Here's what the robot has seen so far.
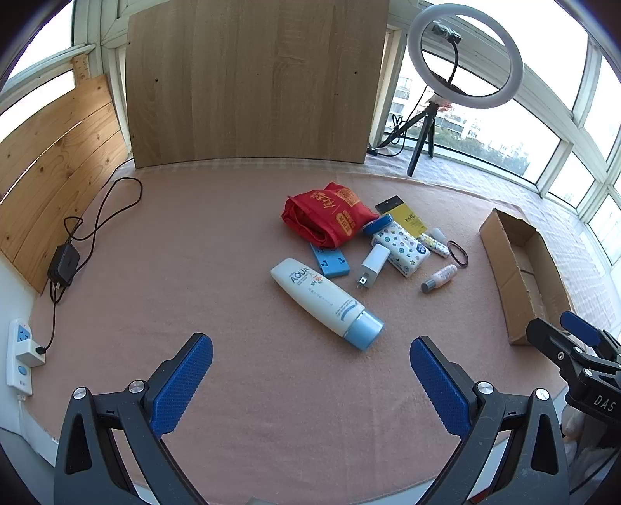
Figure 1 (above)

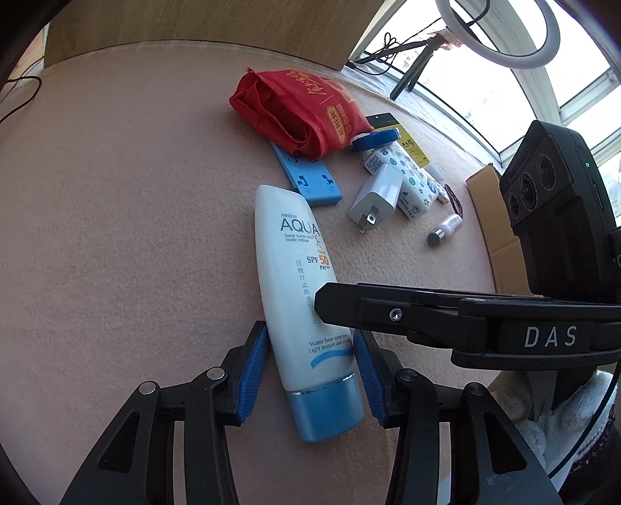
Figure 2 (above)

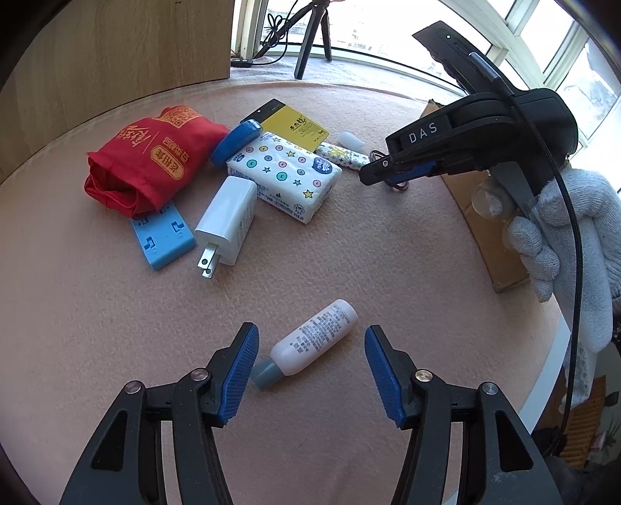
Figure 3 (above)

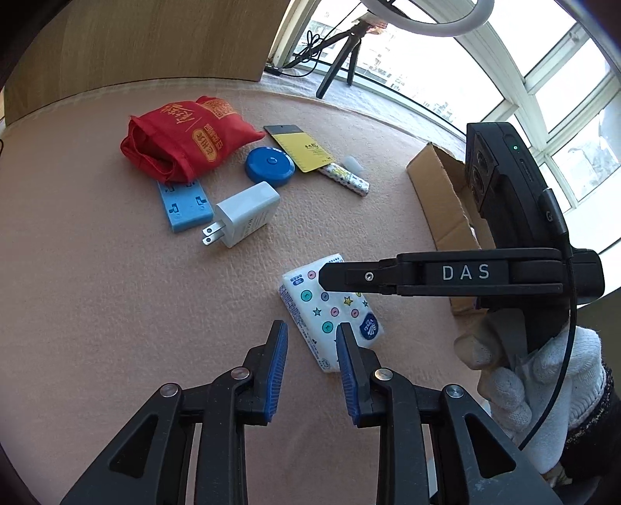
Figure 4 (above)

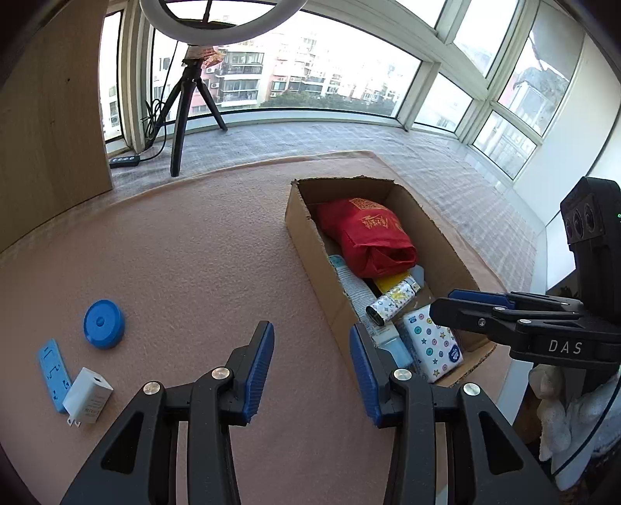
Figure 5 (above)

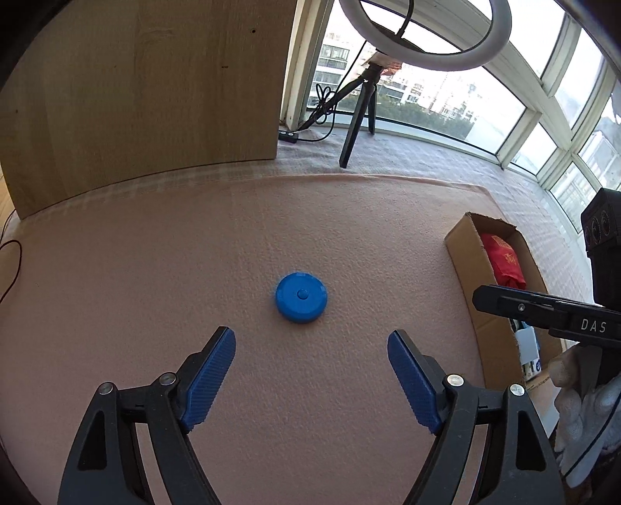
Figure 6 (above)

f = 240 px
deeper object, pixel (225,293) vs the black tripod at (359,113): black tripod at (359,113)
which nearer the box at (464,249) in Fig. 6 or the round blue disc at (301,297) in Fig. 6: round blue disc
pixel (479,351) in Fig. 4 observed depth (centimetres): 11.1
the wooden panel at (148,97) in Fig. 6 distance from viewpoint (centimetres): 20.3
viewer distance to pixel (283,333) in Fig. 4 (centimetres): 11.0
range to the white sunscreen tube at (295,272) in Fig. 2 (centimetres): 11.5
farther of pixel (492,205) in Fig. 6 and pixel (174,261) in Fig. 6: pixel (492,205) in Fig. 6
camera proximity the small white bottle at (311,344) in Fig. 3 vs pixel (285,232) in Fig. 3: small white bottle at (311,344) in Fig. 3
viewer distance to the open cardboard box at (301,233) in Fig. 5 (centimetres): 25.5
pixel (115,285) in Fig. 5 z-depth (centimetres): 19.6
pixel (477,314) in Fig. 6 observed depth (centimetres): 25.6
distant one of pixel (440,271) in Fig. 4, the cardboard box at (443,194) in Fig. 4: cardboard box at (443,194) in Fig. 4
